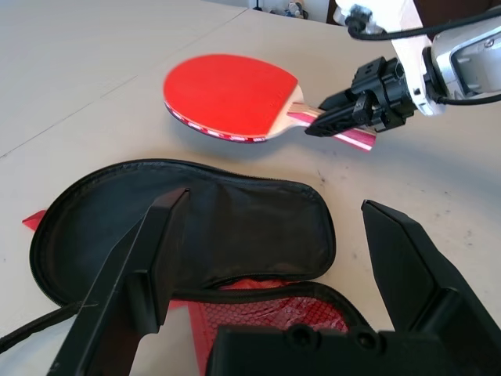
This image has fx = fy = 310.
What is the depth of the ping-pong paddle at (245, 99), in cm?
38.6
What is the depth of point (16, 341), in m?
0.23
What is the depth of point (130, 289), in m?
0.08
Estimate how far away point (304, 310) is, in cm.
24.5
